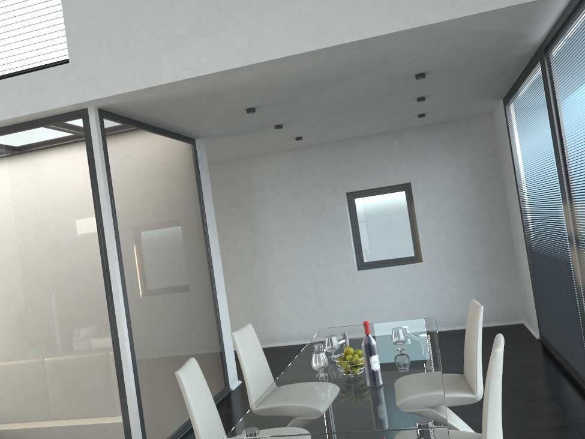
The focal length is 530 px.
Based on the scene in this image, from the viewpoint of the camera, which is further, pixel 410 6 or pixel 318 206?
pixel 318 206

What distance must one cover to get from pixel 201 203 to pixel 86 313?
1941 mm

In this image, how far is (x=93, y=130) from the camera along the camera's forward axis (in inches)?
156

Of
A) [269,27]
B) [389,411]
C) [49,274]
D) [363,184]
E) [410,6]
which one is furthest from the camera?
[363,184]

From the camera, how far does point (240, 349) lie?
354cm

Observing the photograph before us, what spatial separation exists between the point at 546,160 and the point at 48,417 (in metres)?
4.44

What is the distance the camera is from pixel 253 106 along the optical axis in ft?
15.2

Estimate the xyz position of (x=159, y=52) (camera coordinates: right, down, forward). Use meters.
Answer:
(-0.91, -1.15, 3.66)

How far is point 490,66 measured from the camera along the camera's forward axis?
4444 millimetres

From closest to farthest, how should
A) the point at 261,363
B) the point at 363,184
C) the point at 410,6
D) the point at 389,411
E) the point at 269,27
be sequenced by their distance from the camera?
the point at 389,411, the point at 410,6, the point at 269,27, the point at 261,363, the point at 363,184

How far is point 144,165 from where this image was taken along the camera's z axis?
15.0 ft

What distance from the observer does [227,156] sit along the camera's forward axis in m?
7.19

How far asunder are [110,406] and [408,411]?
2553mm

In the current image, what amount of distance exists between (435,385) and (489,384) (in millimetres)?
405

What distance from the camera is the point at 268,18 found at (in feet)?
11.4

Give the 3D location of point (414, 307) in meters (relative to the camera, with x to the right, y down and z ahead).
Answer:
(1.62, 1.17, 7.08)

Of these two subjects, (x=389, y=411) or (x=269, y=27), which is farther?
(x=269, y=27)

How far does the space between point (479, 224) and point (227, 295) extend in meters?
3.61

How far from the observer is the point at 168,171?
4994 mm

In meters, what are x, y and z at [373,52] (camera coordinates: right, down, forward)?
(0.55, -1.14, 3.62)

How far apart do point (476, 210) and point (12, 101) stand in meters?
5.38

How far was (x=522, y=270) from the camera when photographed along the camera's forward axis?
6363 mm

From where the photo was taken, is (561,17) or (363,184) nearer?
(561,17)
